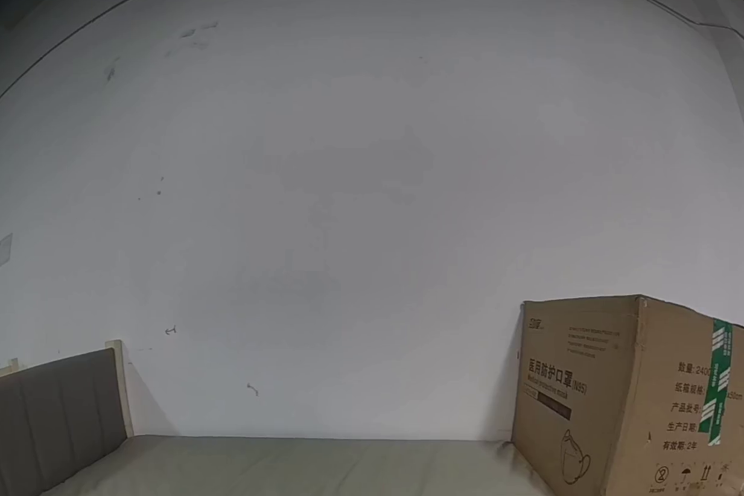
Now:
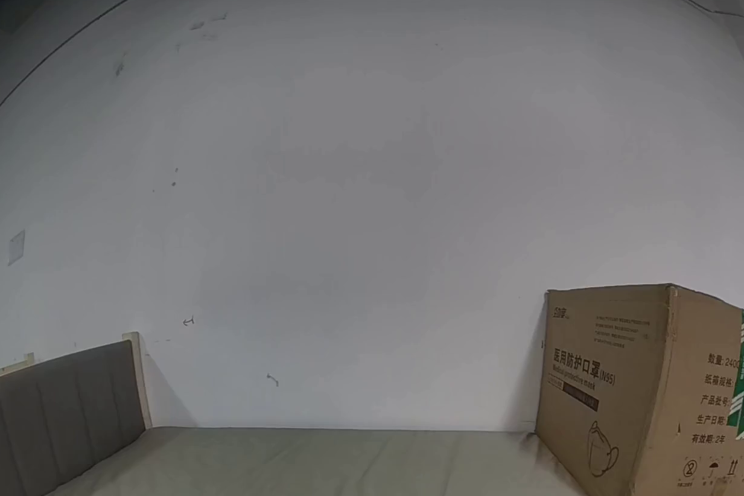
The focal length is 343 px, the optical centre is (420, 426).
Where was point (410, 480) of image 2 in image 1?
[385, 488]
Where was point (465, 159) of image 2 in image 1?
[444, 172]
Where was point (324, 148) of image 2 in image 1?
[306, 160]
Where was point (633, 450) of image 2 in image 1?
[604, 457]
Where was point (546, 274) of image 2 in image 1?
[523, 286]
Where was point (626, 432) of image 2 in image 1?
[597, 440]
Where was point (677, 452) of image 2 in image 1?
[649, 459]
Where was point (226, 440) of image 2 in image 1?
[206, 449]
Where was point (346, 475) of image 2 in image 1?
[323, 483]
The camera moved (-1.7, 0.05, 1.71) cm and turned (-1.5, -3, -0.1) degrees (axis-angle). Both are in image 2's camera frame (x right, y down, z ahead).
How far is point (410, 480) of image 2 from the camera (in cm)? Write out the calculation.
Match in image 1: (385, 488)
Lens distortion: small
Without the rotation = (385, 488) rotated by (1.5, 3, 0.1) degrees = (403, 478)
Parallax in x = 403 - 410 = -7 px, too small to triangulate
Depth ≈ 81.5 cm
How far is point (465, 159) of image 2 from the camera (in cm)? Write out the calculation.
Match in image 1: (444, 172)
Lens distortion: too large to triangulate
Depth ≈ 88.6 cm
